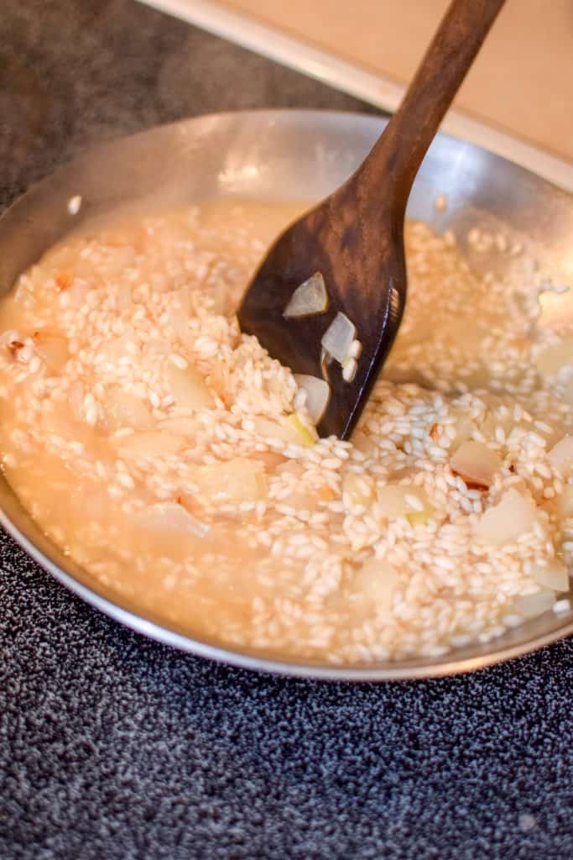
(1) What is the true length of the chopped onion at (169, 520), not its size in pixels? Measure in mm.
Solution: 24 mm
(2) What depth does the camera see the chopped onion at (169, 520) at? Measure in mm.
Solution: 476 mm
